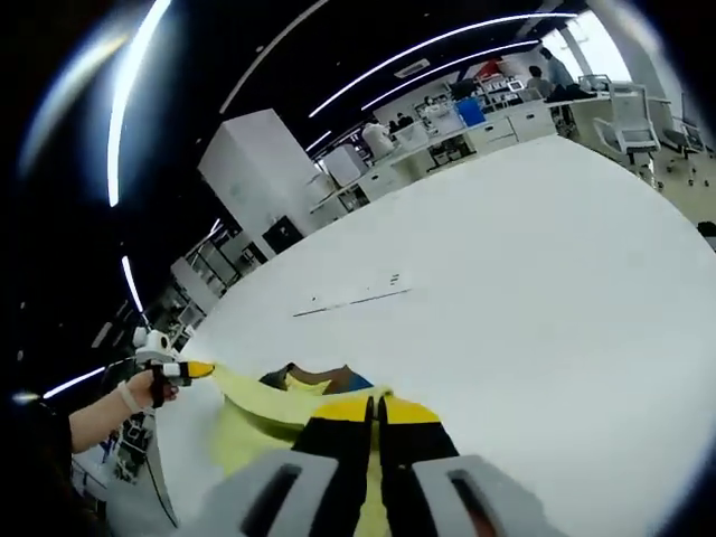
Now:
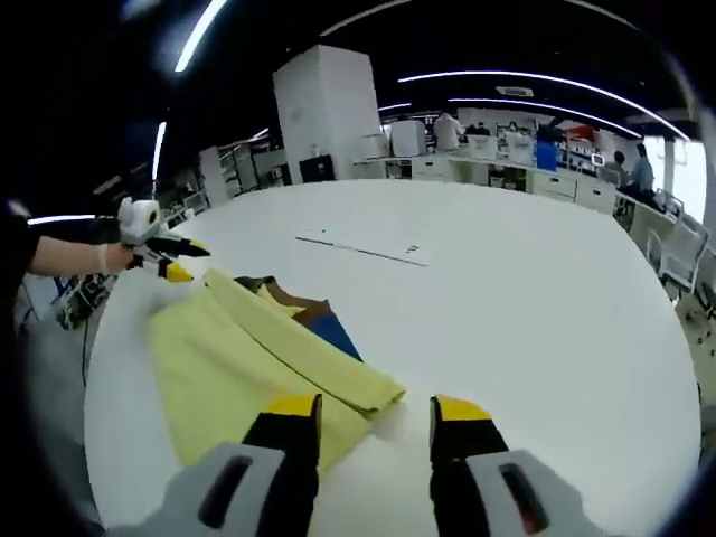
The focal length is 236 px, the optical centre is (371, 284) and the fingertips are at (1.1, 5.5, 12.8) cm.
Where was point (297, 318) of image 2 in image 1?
[328, 391]
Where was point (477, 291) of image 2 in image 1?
[467, 289]
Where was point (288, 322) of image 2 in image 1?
[322, 399]
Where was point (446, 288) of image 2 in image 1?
[440, 301]
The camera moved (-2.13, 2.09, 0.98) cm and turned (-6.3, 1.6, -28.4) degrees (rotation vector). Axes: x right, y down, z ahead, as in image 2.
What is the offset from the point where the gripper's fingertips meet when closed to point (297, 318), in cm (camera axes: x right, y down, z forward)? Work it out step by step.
In image 1: (328, 391)
Lens distortion: too large to triangulate
Depth ≈ 23.4 cm
Right of the camera ≈ -7.7 cm
Down from the camera ≈ 3.5 cm
Offset = (right, down, depth) - fingertips = (-7.7, 3.5, 23.4) - (1.1, 5.5, 12.8) = (-8.8, -2.0, 10.6) cm
If I closed now, would that point be between the fingertips? no
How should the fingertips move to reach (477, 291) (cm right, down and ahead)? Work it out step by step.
In image 1: (467, 289)
Lens distortion: too large to triangulate
Depth ≈ 24.5 cm
Right of the camera ≈ 11.7 cm
Down from the camera ≈ 0.7 cm
Offset = (right, down, depth) - fingertips = (11.7, 0.7, 24.5) - (1.1, 5.5, 12.8) = (10.6, -4.8, 11.7) cm
If I closed now, would that point be between the fingertips? no
